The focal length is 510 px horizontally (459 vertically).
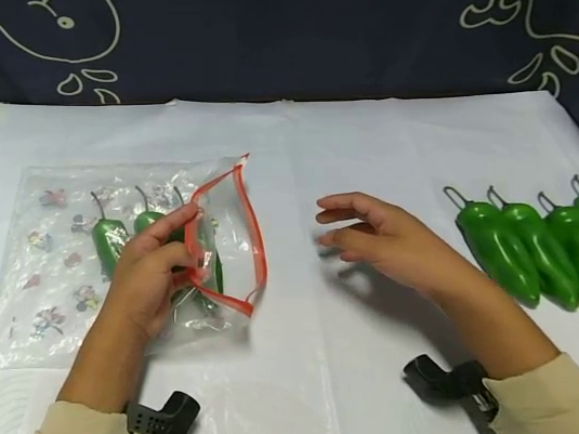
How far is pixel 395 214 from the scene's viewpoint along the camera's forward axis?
0.491m

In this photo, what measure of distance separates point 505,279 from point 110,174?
44.3cm

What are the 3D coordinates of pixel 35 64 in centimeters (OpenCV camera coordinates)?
(-33.1, -22.3, 59.9)

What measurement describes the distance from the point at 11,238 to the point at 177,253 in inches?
9.05

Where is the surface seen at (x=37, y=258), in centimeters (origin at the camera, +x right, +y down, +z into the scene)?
(-27.4, 5.4, 51.9)

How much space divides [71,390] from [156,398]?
9.3 centimetres

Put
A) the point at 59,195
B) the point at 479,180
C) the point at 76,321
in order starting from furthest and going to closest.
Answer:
the point at 479,180 > the point at 59,195 > the point at 76,321

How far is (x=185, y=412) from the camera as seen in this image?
1.392ft

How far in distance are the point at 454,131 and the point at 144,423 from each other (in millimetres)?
559

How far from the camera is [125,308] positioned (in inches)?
16.21

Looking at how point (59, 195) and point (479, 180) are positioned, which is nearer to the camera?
point (59, 195)

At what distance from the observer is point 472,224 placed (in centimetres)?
61.5

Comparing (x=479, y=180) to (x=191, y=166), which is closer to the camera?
(x=191, y=166)

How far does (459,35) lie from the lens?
0.656 meters

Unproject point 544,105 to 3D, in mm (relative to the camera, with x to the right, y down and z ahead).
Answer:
(342, -175, 785)

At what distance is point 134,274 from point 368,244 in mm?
202

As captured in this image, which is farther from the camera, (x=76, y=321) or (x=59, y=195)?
(x=59, y=195)

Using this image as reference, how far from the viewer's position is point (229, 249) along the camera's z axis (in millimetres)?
570

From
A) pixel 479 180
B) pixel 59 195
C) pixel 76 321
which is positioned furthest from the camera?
pixel 479 180

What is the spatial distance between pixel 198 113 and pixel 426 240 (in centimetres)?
38.6

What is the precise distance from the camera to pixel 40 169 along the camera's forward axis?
1.905 feet

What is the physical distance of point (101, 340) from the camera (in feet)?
1.333

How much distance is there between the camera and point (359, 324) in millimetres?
547
